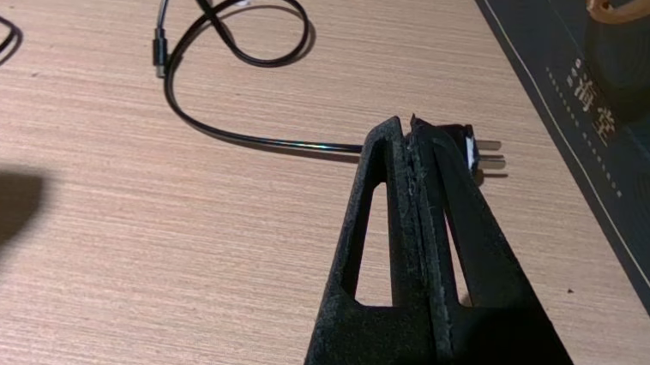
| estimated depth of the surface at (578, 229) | 0.271 m |
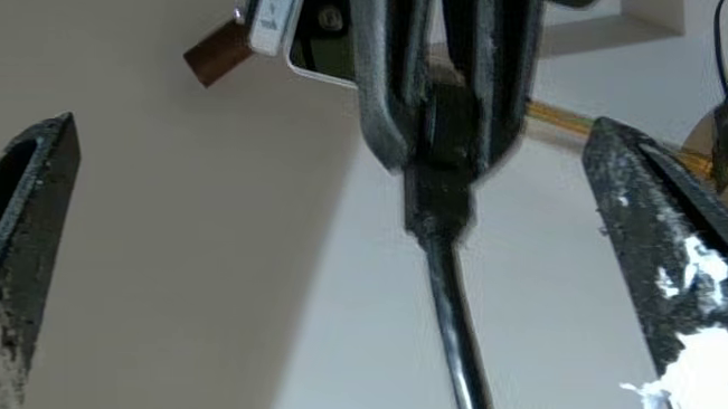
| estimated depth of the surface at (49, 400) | 0.435 m |
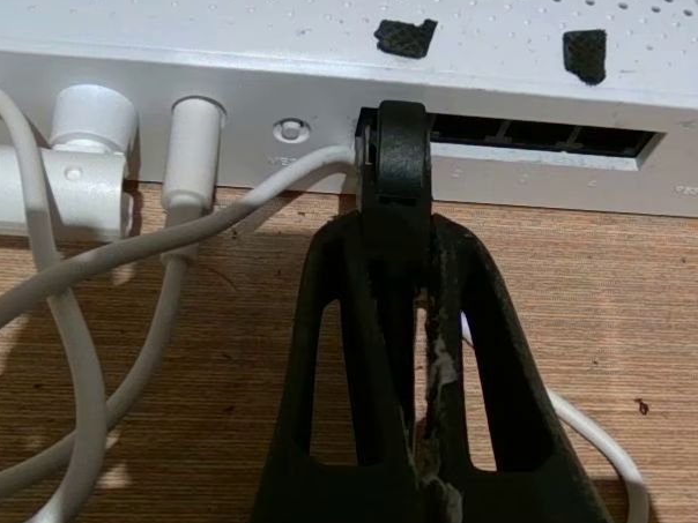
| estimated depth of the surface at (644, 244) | 0.151 m |
